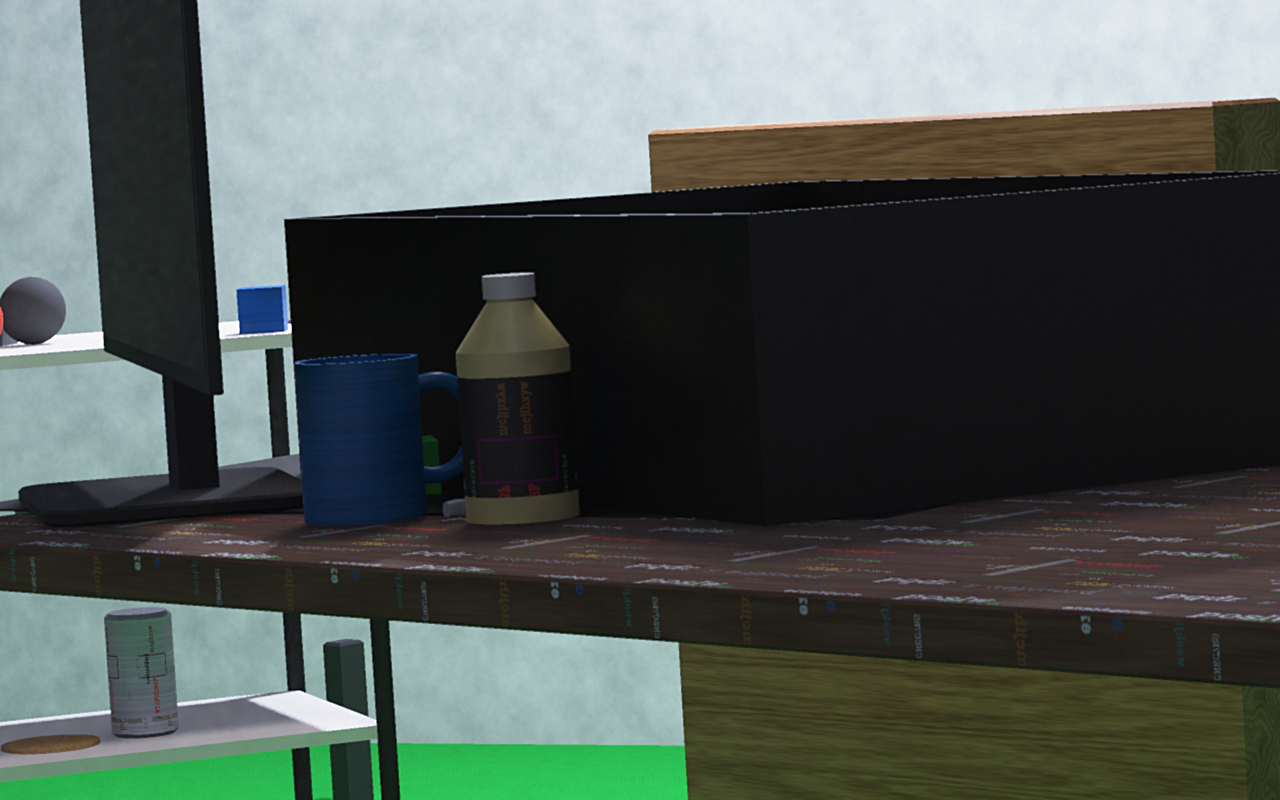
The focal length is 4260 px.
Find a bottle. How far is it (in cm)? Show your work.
Location: (516, 410)
Edge pixels: (507, 274), (523, 522)
Size in the image = sqrt((523 - 507)^2 + (522 - 274)^2) = 249 px
Real size: about 14.1 cm
Distance from the camera = focal length * real size / size in the image = 4260 * 14.1 / 249 = 241.2 cm
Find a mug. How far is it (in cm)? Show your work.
Location: (365, 438)
Edge pixels: (374, 355), (385, 522)
Size in the image = sqrt((385 - 374)^2 + (522 - 355)^2) = 167 px
Real size: about 9.7 cm
Distance from the camera = focal length * real size / size in the image = 4260 * 9.7 / 167 = 247.4 cm
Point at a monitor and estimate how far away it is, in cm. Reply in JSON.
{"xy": [157, 267], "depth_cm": 259.4}
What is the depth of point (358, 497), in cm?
246.3
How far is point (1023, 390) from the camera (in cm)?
240.0
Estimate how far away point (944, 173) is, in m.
4.084
